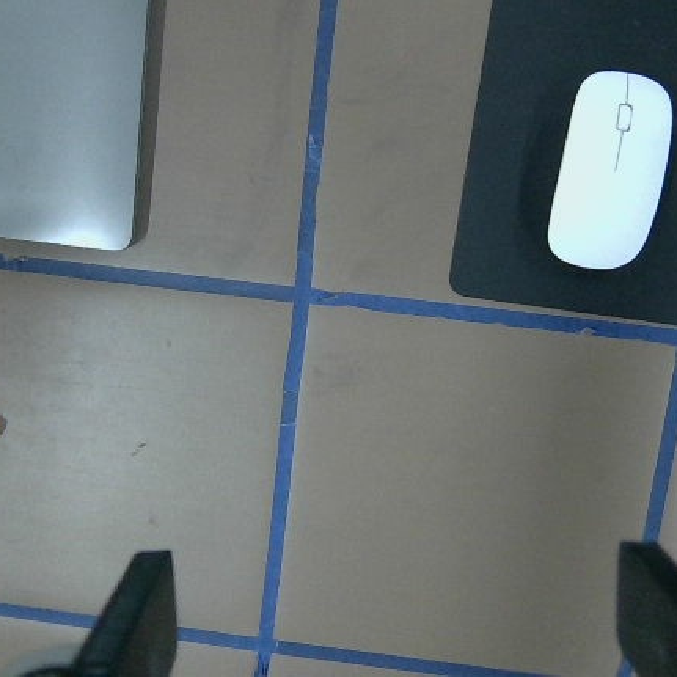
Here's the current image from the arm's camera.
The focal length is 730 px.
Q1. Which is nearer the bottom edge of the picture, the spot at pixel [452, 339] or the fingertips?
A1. The fingertips are nearer the bottom of the picture than the spot at pixel [452, 339].

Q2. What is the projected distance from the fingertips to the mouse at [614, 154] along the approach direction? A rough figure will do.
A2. 27 centimeters from the fingertips.

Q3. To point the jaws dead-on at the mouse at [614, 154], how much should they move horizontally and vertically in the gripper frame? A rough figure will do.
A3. Go 14 centimeters to the right and 11 centimeters up.

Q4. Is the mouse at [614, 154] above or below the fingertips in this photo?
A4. The mouse at [614, 154] appears above the fingertips in the photo.

